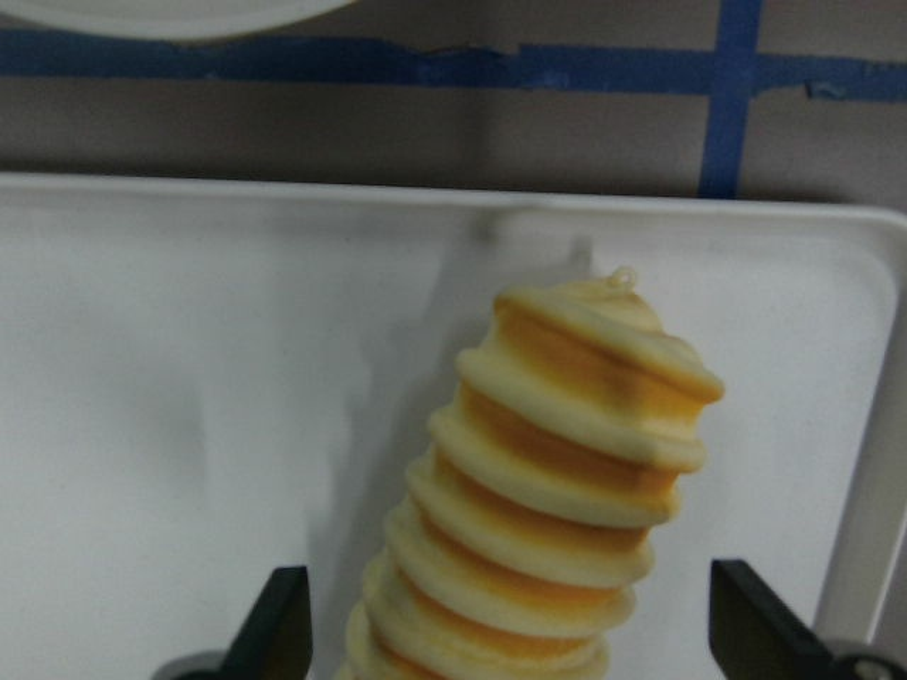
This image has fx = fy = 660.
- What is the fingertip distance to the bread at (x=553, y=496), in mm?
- About 33mm.
